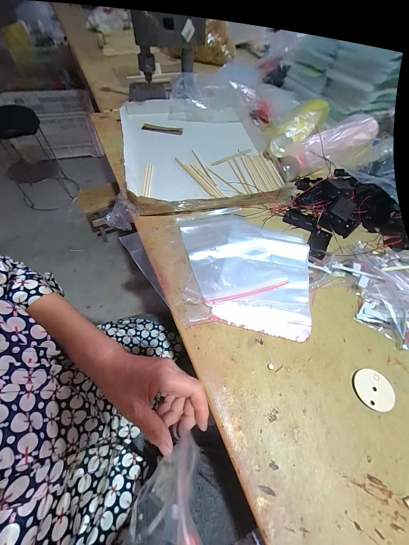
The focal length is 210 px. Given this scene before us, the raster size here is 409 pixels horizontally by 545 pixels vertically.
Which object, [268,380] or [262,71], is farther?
[262,71]

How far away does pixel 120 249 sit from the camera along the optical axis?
4.119 feet

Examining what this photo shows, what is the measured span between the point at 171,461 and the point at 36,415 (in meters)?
0.163

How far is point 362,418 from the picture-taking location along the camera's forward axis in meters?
0.240

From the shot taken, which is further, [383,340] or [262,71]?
[262,71]

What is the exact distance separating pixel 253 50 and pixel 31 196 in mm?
1414

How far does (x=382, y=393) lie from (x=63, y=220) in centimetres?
155.9

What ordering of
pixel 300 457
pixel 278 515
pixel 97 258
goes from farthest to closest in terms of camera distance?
1. pixel 97 258
2. pixel 300 457
3. pixel 278 515

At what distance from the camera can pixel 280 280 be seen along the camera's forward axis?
325 mm

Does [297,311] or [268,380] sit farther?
[297,311]

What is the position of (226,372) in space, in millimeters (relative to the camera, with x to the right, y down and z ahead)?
(26, 122, 261)

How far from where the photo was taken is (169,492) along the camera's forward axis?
24.6 cm

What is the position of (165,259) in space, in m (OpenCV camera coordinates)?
(-0.063, -0.020, 0.343)

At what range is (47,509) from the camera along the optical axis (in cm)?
20.5

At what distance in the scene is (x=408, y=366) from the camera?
0.270m

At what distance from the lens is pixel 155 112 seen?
0.581 m

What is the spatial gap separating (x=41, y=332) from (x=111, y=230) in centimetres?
115.3

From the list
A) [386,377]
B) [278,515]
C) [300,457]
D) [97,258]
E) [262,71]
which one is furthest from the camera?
[97,258]

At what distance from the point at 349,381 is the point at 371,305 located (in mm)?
118

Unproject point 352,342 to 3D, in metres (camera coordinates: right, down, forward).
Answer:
(0.199, 0.094, 0.288)

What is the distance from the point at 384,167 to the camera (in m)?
0.397

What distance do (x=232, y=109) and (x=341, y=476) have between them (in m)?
0.733

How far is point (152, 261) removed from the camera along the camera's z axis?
339mm
